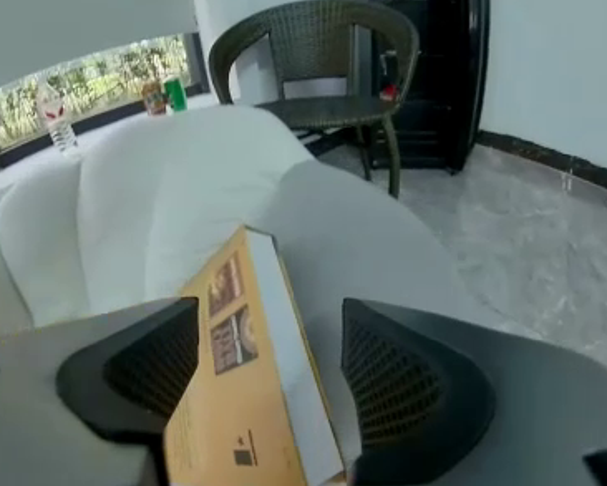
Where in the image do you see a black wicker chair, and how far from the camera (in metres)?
(307, 62), 0.649 metres

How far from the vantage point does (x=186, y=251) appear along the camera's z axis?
0.296 m

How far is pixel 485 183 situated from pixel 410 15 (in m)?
0.739

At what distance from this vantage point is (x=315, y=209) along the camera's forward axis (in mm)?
230

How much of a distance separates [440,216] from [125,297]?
915 millimetres

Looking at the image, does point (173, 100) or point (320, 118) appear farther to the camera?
point (173, 100)

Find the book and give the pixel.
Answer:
[233,395]

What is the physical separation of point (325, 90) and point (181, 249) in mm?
808

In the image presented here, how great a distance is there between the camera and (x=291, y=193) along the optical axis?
0.839 feet

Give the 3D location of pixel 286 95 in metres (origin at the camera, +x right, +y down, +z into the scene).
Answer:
(-0.048, -0.478, 0.721)

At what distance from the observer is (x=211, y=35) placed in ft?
2.127

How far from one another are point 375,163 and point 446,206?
0.322 m

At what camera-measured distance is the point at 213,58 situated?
0.508m

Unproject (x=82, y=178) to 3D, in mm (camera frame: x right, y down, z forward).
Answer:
(-427, -103, 364)

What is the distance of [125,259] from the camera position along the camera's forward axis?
1.068 feet

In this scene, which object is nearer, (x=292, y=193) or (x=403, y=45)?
(x=292, y=193)

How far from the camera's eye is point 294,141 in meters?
0.297

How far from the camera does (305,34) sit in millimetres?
602

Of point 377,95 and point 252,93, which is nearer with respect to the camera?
point 252,93
